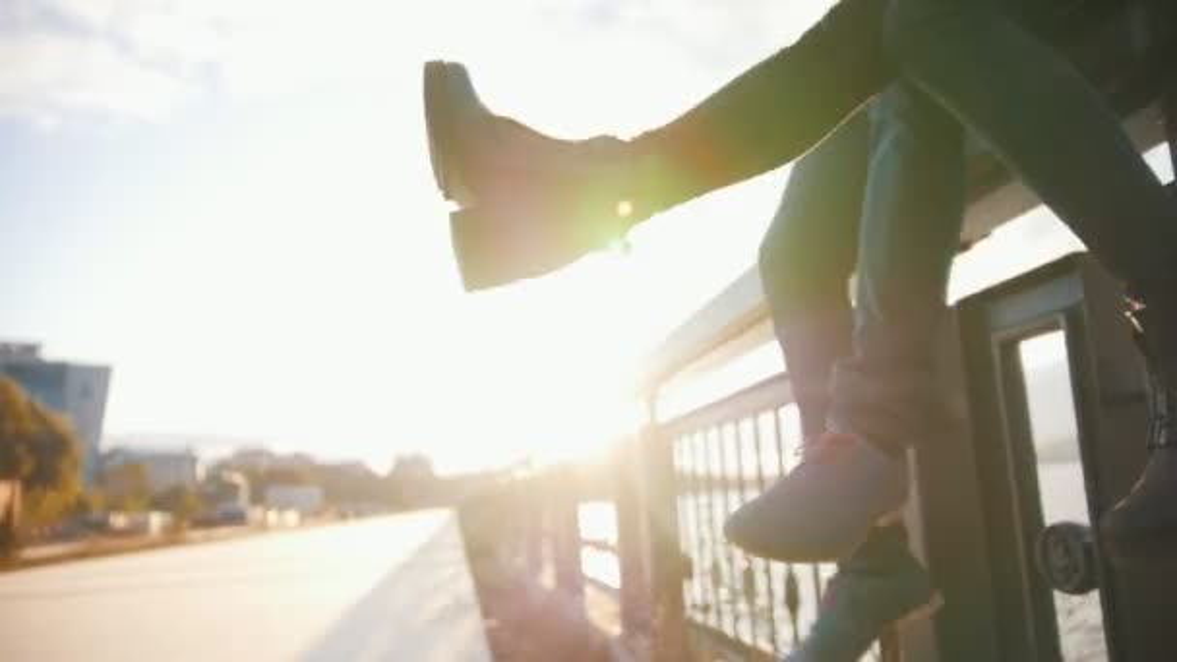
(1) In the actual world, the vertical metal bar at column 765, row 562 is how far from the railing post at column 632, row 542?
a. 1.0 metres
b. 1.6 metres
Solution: b.
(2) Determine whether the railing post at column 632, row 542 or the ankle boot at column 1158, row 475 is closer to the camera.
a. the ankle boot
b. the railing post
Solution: a.
